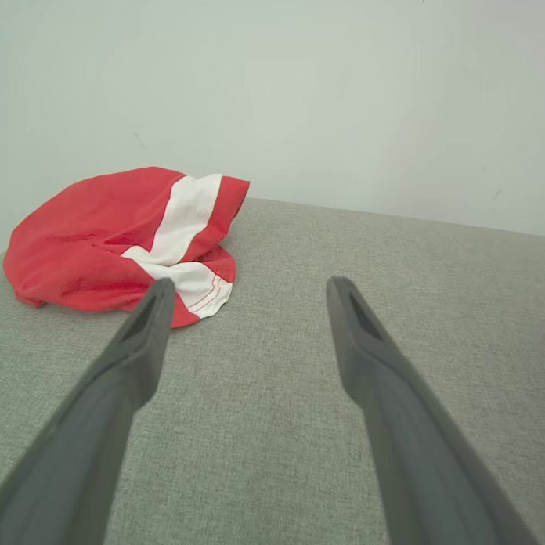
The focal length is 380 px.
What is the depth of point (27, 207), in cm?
71.5
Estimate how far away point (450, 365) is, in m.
0.24
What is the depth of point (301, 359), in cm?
24.4
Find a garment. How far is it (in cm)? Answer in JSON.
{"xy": [129, 230], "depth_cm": 29.9}
